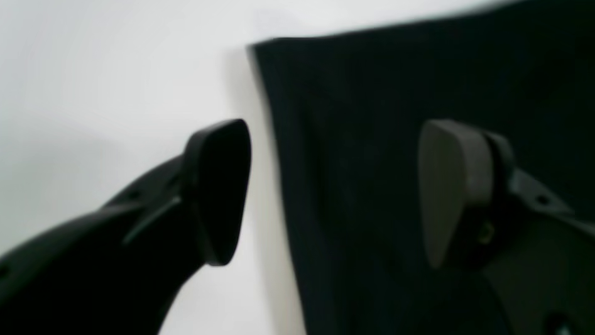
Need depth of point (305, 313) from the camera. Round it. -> 18 cm
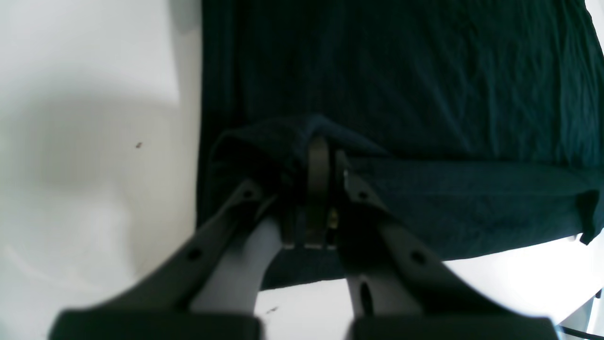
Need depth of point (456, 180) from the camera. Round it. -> 21 cm
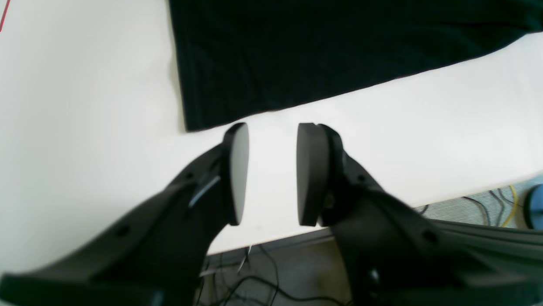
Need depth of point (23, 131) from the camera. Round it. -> 28 cm
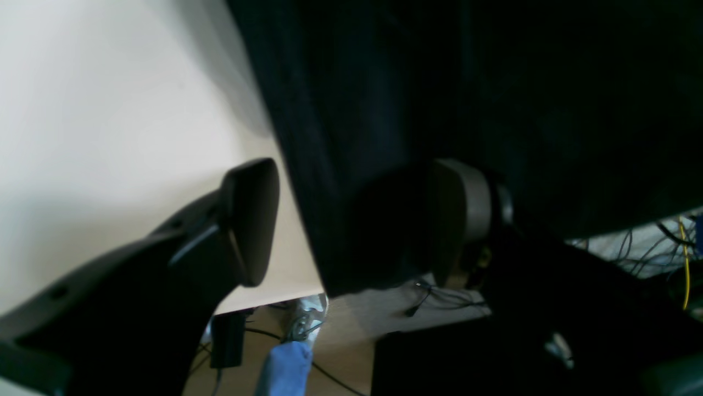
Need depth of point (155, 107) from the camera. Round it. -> 14 cm
